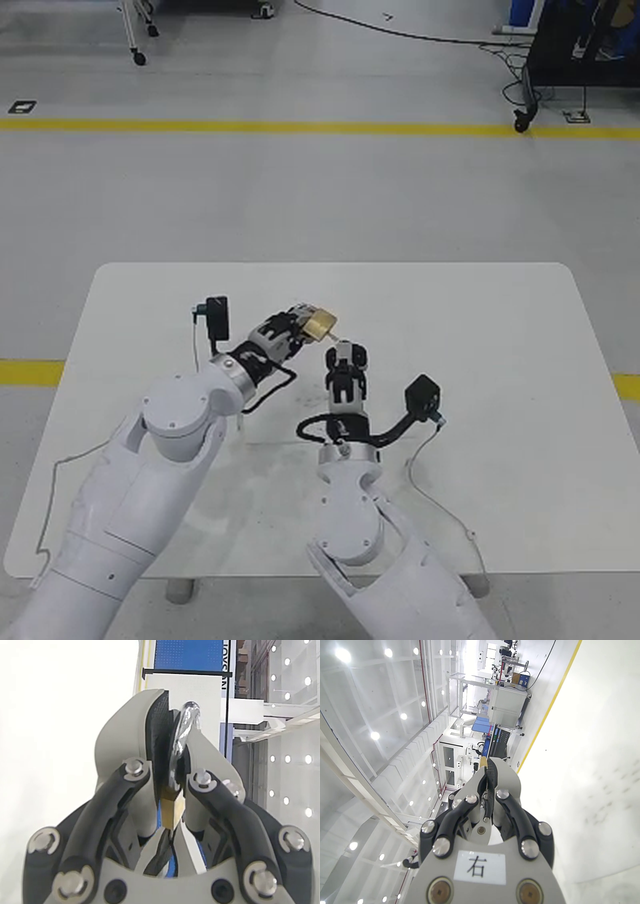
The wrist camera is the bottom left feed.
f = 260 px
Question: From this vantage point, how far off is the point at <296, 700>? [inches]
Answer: Depth: 238.6 in.

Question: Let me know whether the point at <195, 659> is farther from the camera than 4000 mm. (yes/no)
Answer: No.

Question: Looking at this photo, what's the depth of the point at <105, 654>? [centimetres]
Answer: Roughly 44.7 cm.

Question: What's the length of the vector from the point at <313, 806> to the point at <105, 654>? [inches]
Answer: About 288.1 in apart.

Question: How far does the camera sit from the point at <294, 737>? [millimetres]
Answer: Looks like 6754 mm.

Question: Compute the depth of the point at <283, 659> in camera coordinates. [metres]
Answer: Looks like 6.162 m.

